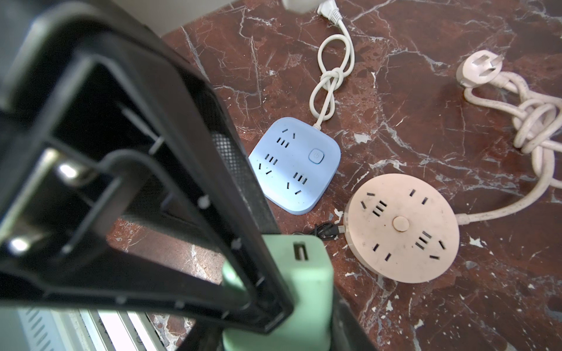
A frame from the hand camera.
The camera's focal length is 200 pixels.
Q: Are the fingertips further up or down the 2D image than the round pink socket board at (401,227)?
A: Down
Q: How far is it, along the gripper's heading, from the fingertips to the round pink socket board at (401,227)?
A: 91 mm
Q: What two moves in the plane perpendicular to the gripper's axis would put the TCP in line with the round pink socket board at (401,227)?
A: Right 129 mm / down 43 mm
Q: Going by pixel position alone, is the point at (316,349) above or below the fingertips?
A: Below
